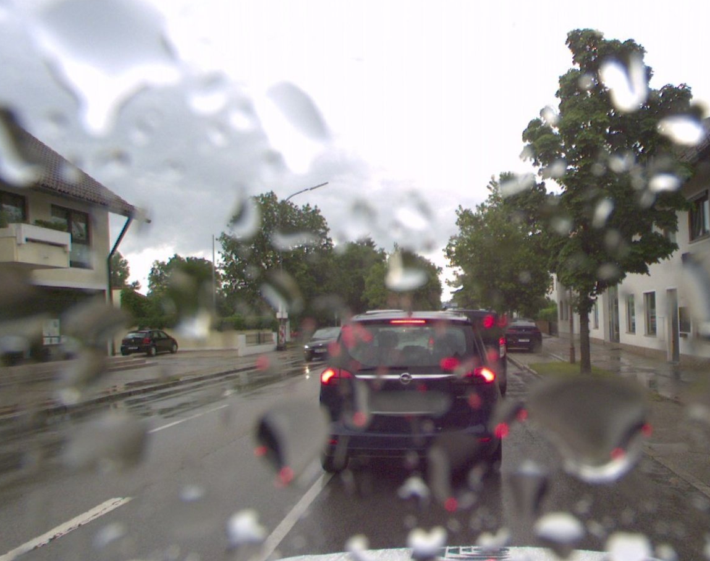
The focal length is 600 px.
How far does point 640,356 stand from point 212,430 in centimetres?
1717

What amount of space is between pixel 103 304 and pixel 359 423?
22.8 metres

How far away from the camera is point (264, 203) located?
4578cm

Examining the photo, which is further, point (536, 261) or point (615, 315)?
point (536, 261)

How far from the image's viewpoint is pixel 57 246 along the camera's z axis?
71.6ft

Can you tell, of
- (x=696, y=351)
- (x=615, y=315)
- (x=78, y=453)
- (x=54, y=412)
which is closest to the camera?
(x=78, y=453)

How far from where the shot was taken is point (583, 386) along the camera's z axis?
1211 centimetres

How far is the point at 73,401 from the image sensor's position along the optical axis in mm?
14110

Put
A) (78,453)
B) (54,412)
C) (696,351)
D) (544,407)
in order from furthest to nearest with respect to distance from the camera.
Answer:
(696,351) → (54,412) → (544,407) → (78,453)

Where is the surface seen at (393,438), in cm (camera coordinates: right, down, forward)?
(38, 138, 525)

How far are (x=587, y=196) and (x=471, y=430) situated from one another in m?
8.80

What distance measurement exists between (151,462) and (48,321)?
17717 mm

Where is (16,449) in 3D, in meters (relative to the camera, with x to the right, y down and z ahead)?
(-4.33, 2.22, 8.62)

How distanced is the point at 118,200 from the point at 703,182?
22645 mm

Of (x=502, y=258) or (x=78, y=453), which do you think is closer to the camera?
(x=78, y=453)

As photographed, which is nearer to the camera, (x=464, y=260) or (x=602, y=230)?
(x=602, y=230)

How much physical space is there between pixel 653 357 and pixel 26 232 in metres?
20.8

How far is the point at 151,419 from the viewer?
10.8m

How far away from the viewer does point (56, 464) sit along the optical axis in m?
7.48

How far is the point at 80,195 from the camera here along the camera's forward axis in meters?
23.8

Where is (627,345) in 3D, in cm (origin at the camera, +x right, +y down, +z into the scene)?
(1165, 269, 2377)

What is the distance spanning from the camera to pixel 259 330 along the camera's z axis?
37.6m

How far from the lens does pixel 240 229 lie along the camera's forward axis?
1775 inches
